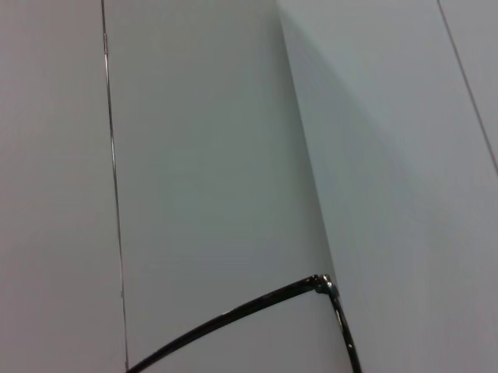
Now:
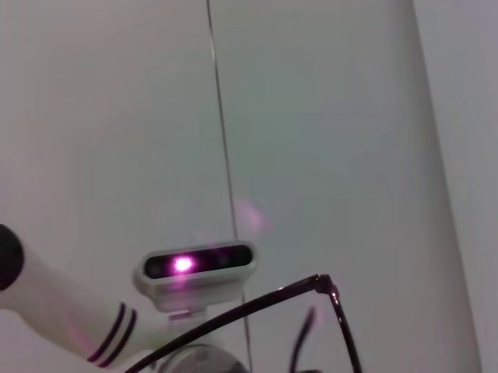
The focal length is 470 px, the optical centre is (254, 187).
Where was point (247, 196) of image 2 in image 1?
[144, 328]
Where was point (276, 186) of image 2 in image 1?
[176, 316]
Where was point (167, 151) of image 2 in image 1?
[57, 282]
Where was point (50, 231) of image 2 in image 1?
out of view
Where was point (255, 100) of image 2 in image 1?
[156, 227]
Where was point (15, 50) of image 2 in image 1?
out of view
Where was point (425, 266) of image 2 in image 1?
out of view
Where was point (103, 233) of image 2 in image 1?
out of view
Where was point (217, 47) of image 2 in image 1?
[118, 174]
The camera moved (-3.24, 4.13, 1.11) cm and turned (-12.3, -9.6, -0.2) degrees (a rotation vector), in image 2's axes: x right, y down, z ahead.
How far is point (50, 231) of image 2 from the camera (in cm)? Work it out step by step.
In image 1: out of view, so can't triangulate
Depth: about 73.9 cm
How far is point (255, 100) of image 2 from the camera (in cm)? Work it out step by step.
In image 1: (156, 227)
Lens distortion: small
With the camera's turn undone = (156, 227) rotated by (12.3, 9.6, 0.2) degrees = (236, 125)
Shift in y = 125 - 100 = 25 px
Pixels from centre = 125 - 187 = -62 px
Depth = (focal length * move down - pixels from centre * move ahead) / shift = (470 * 4.13 - (-62) * 1.11) / 25 = (1941.1 - (-68.82)) / 25 = 2009.92 / 25 = 80.4 cm
